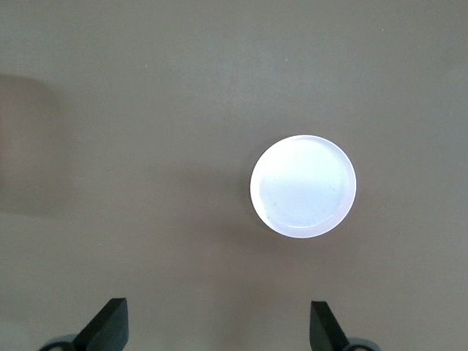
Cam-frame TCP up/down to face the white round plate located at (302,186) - Up
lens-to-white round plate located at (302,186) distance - 56.6cm
